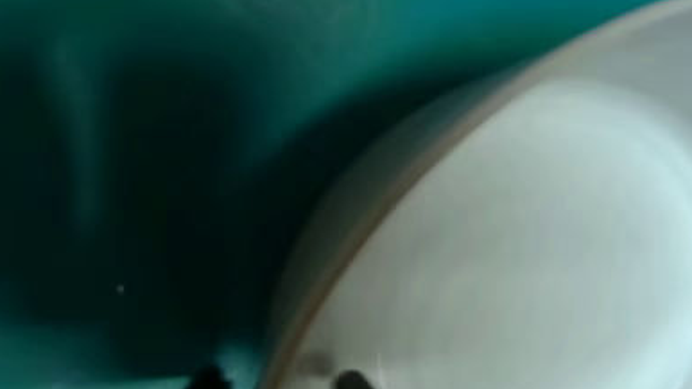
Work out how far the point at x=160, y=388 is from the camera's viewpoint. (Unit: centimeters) 10.0cm
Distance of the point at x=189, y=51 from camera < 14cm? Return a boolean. True
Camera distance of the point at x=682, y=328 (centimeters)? 12.2cm
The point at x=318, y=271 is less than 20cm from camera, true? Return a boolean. True
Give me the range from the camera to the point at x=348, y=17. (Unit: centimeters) 9.6cm
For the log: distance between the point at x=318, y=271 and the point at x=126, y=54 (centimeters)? 4.7cm
